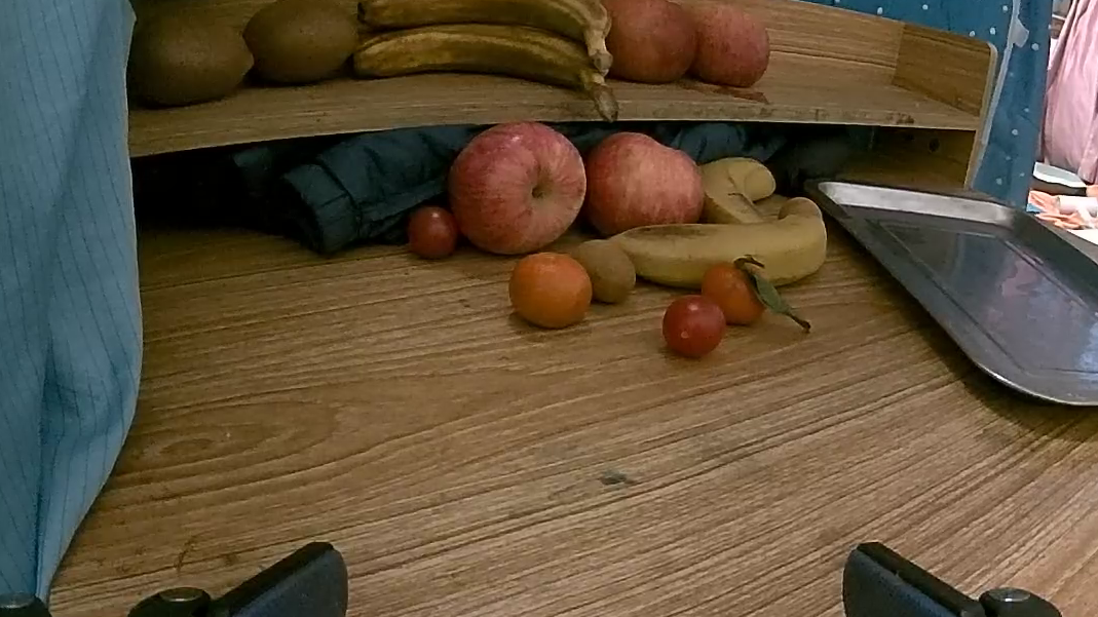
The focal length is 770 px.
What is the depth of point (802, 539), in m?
0.21
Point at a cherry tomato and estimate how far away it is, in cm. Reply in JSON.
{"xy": [691, 326], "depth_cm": 29.1}
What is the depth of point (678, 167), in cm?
37.9
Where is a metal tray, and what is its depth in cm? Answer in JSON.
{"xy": [1034, 312], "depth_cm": 38.9}
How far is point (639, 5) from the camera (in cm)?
45.0
